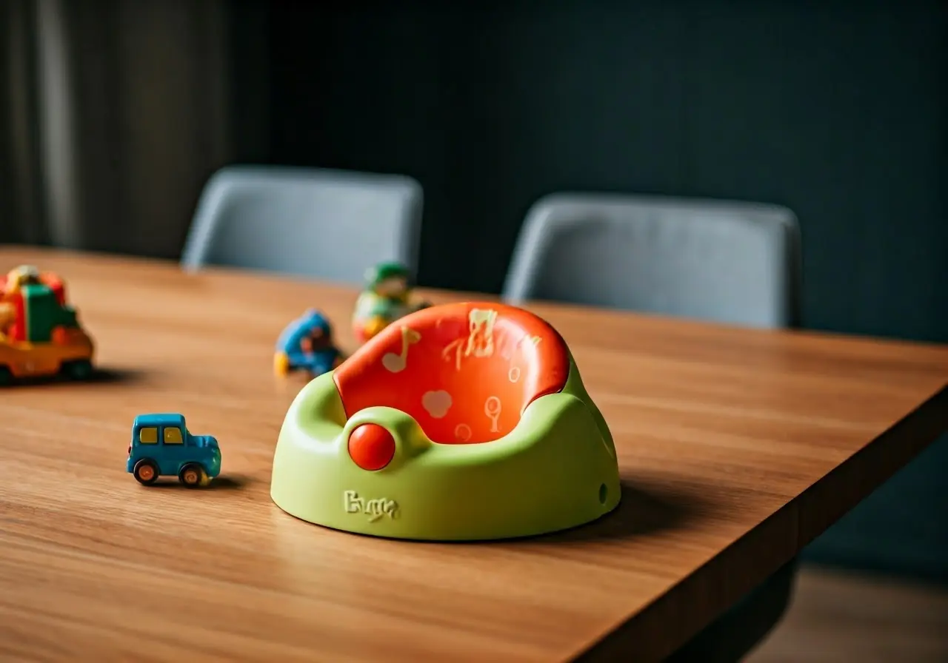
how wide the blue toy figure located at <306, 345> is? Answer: 0.08 m.
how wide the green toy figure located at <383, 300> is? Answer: 0.06 m.
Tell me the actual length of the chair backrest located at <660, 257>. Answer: 0.42 m.
